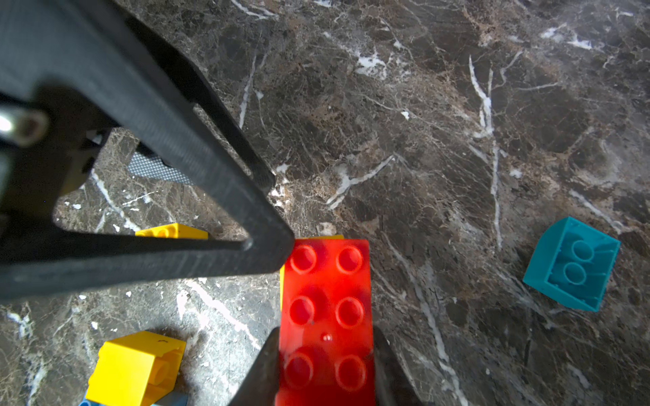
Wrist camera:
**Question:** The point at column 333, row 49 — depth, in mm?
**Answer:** ~232 mm

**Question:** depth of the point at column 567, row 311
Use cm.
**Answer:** ~16.2 cm

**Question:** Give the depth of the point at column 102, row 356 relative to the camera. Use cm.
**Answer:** ~15.0 cm

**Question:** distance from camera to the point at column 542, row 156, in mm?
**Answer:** ~190 mm

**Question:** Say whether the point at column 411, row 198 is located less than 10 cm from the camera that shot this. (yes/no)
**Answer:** No

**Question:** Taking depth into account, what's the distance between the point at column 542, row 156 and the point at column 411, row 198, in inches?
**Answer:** ~4.5 in

